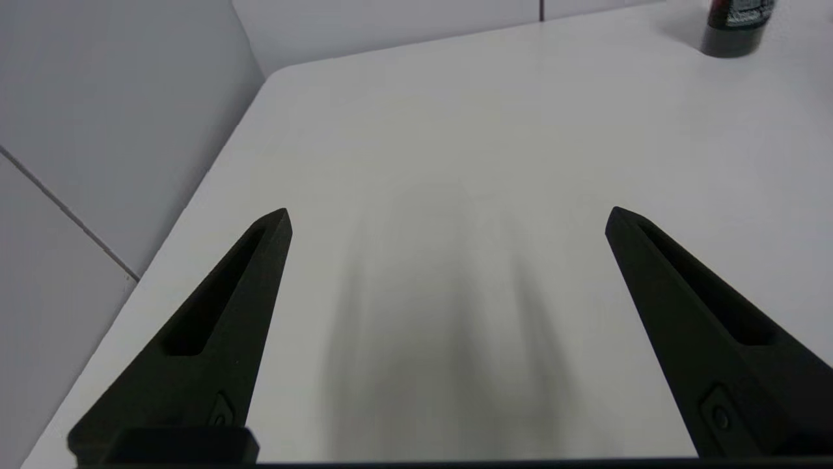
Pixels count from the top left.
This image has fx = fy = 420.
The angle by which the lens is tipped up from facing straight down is 47°.
